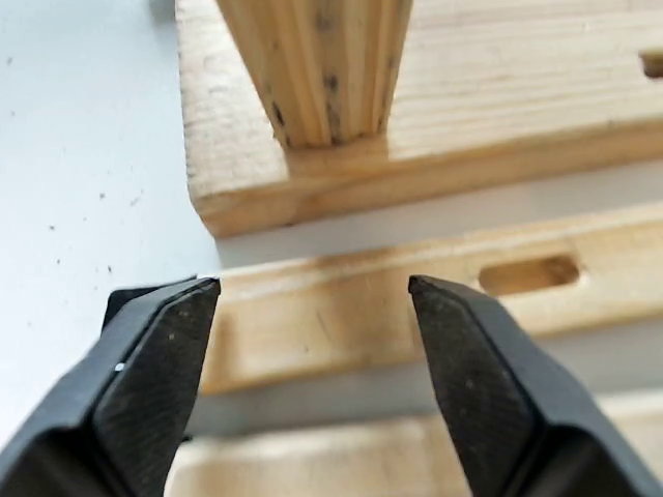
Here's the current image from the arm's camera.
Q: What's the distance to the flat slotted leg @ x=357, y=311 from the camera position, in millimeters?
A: 99 millimeters
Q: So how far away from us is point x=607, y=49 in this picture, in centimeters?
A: 11.2 centimeters
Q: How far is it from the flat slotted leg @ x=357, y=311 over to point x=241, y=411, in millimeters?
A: 51 millimeters
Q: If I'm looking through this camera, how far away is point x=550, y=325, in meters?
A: 0.094 meters
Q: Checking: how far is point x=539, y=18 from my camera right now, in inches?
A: 4.6 inches
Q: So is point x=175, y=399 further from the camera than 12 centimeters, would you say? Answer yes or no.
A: no
